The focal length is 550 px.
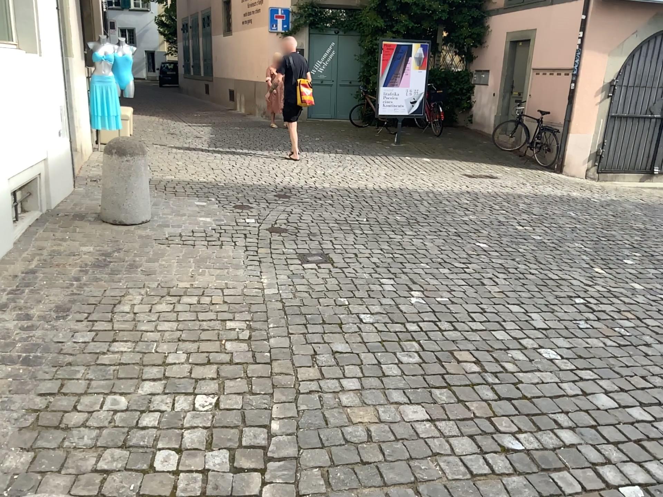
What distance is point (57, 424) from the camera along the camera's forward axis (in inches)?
81.7

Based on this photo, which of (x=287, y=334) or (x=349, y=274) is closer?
(x=287, y=334)

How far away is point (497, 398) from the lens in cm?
251

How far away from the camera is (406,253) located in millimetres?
4473

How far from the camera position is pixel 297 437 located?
213 cm

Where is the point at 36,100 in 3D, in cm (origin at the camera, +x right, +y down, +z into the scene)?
(-227, -116, 431)

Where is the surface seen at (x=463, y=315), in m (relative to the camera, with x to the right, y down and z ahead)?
(0.84, 0.41, 3.35)

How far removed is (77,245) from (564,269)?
12.4 ft

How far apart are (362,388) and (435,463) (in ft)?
1.70

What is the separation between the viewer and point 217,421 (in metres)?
2.18

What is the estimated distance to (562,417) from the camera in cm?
242

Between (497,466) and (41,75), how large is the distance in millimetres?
4353

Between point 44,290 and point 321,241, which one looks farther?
point 321,241

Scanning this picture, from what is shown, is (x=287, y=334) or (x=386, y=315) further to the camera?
(x=386, y=315)

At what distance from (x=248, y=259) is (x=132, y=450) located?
2160mm

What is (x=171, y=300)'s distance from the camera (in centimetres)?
321

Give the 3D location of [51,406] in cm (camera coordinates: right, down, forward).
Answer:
(-108, 62, 217)

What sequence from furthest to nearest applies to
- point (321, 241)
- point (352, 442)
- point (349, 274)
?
point (321, 241) > point (349, 274) > point (352, 442)

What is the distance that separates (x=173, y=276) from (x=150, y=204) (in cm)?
143

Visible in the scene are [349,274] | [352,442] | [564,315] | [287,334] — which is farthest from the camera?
[349,274]

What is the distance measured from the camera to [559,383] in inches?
106

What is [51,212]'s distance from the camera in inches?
183

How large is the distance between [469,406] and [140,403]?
140cm
